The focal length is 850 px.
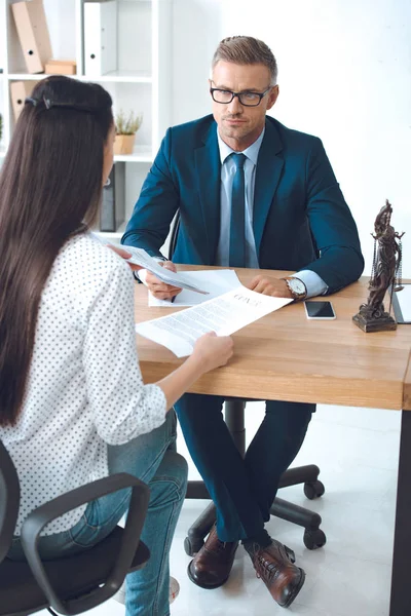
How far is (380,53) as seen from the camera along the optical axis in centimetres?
373

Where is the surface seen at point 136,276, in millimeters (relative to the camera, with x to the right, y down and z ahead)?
(-172, -78, 2096)

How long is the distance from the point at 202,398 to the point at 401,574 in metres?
0.65

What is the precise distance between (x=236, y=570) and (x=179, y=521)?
287 millimetres

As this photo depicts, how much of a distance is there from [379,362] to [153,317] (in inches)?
19.7

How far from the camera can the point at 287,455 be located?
2111 millimetres

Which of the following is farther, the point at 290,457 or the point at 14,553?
the point at 290,457

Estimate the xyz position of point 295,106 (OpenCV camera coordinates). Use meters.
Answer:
(0.41, -0.92, 3.86)

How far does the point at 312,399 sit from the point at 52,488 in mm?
481

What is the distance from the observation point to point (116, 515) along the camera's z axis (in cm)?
144

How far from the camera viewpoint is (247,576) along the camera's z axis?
88.0 inches

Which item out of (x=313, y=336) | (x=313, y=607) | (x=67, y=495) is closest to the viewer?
(x=67, y=495)

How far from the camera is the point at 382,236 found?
1.70m

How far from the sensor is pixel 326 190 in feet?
7.75

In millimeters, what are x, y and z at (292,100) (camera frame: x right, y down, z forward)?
(395, -947, 3857)

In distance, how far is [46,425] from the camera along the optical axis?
4.41ft

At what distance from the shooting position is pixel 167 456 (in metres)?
1.68

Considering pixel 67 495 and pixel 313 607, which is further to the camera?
pixel 313 607

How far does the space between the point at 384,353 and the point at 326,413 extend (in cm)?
166

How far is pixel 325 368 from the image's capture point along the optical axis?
1552mm

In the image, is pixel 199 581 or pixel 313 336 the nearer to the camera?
pixel 313 336

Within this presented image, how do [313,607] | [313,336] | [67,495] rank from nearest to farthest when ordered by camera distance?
[67,495] < [313,336] < [313,607]

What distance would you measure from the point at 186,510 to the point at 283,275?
0.83 meters
